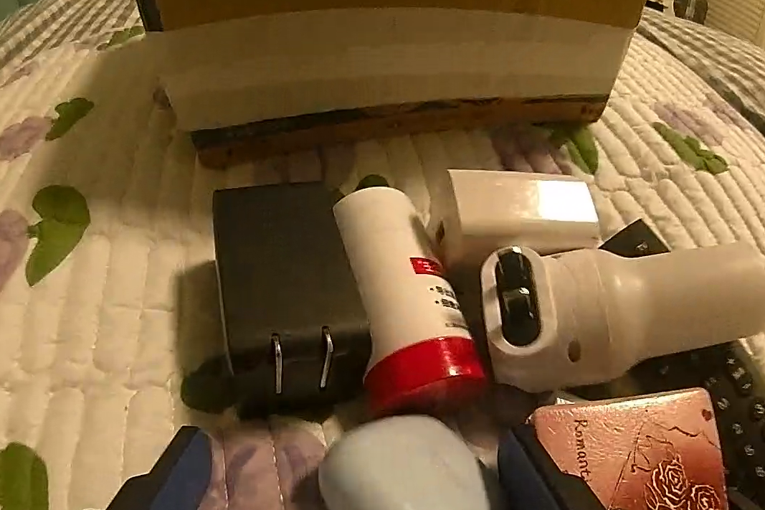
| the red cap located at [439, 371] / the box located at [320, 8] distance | 125 millimeters |
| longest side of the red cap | 32 millimeters |
